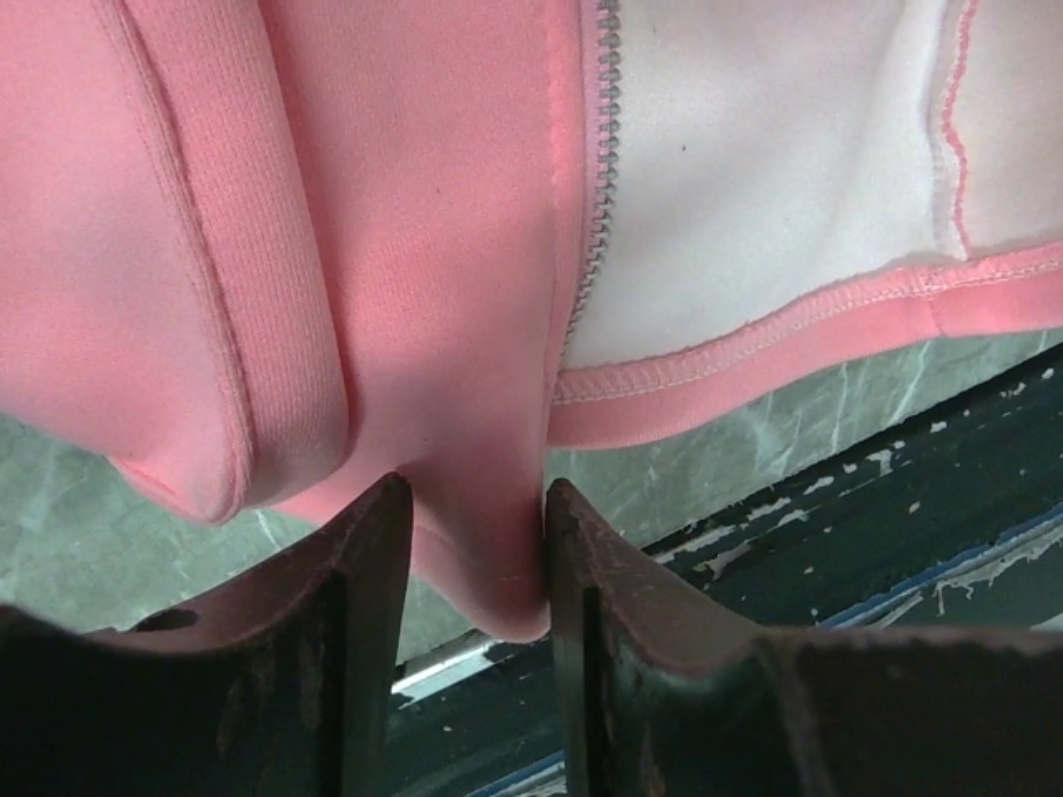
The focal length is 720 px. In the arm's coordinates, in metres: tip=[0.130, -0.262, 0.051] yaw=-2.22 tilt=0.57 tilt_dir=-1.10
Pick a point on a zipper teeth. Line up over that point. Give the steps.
Zipper teeth: at (613, 133)
Where the gripper would land: (477, 487)
Offset right in the picture ≈ 0.023 m
Offset up in the picture ≈ 0.069 m
Picture right, in the arm's axes = (cos(yaw), sin(yaw)) = (cos(-2.22), sin(-2.22)) = (-0.605, -0.797)
Picture up, in the arm's axes = (-sin(yaw), cos(yaw)) = (0.797, -0.605)
Move = offset right × picture right + offset up × picture up = 0.023 × (-0.605, -0.797) + 0.069 × (0.797, -0.605) = (0.041, -0.060) m
New position = tip + move = (0.130, -0.262) + (0.041, -0.060) = (0.171, -0.322) m
Length of the move = √(0.041² + (-0.060)²) = 0.073 m
Lined up to begin with (within 0.02 m)? 0.073 ≥ 0.02, so no
